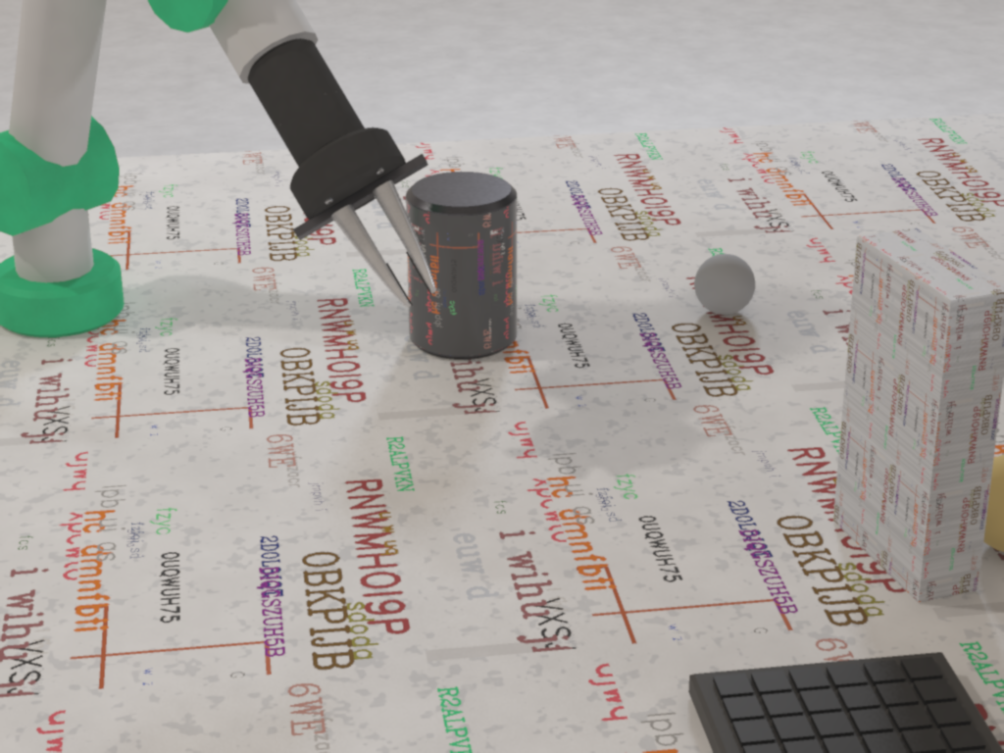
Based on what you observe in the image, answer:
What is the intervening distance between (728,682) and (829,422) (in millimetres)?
323

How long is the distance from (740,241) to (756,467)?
0.362 metres

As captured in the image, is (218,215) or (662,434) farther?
(218,215)

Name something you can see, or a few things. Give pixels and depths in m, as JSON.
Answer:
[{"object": "box", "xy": [920, 411], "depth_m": 1.014}, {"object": "ball", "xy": [725, 283], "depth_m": 1.359}]

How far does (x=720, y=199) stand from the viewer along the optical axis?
1.590 meters

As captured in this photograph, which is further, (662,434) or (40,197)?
(40,197)

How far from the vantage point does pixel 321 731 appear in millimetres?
946

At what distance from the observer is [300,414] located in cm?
124.8

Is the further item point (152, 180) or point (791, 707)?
point (152, 180)

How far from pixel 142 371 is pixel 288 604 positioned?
1.023 feet

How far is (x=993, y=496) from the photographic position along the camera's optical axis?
106.8cm

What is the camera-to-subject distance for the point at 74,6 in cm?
123.9

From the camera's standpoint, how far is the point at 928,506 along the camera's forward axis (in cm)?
102.2

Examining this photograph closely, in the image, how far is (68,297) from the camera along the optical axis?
52.70 inches

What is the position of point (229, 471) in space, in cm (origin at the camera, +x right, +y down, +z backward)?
(-16.3, 5.7, -118.1)

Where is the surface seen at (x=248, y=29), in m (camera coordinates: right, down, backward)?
(-0.147, -0.201, -1.142)

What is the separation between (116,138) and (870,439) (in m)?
2.767

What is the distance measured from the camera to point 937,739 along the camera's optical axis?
35.90 inches
